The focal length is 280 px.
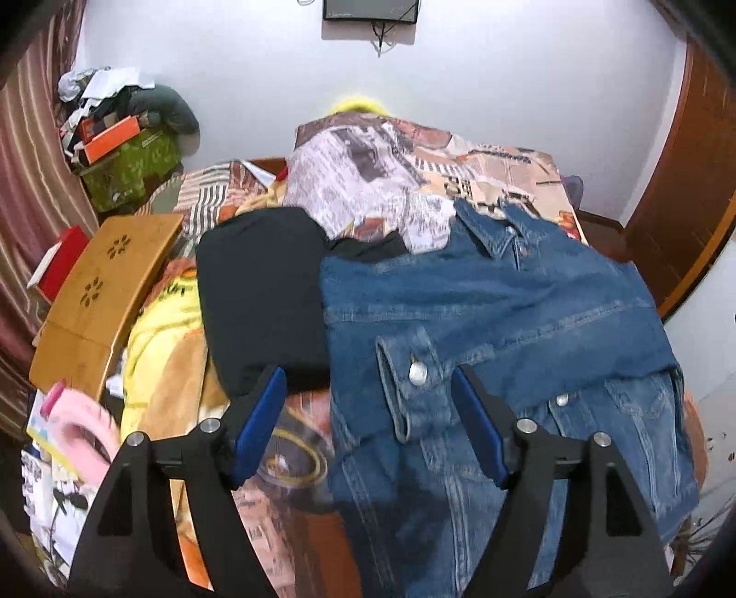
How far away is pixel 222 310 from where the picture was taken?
280 mm

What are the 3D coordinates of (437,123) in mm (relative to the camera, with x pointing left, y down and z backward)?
(-341, -864, -1192)

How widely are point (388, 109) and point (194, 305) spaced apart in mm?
1269

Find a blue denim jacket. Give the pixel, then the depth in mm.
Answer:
(497, 313), 286 mm

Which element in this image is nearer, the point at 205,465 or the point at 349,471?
the point at 205,465

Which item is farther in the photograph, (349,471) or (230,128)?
(230,128)

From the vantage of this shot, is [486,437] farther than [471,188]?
No

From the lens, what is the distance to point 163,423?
0.760 ft

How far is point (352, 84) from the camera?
103.8 cm

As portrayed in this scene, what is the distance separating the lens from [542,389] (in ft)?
0.817

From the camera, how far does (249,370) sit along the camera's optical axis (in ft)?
0.821

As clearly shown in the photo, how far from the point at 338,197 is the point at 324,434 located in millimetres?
377

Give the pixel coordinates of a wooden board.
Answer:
(101, 295)

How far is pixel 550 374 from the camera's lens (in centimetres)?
25.9

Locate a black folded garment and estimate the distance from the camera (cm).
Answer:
(262, 295), 29.0 cm

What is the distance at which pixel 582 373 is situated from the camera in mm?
249

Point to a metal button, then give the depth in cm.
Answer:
(416,373), 23.7 cm

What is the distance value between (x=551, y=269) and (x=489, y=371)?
0.563 ft

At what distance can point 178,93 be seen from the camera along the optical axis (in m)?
0.912

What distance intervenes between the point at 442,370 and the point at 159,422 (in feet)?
1.028

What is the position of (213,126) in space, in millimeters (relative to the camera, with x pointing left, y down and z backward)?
(809, -888, -1112)
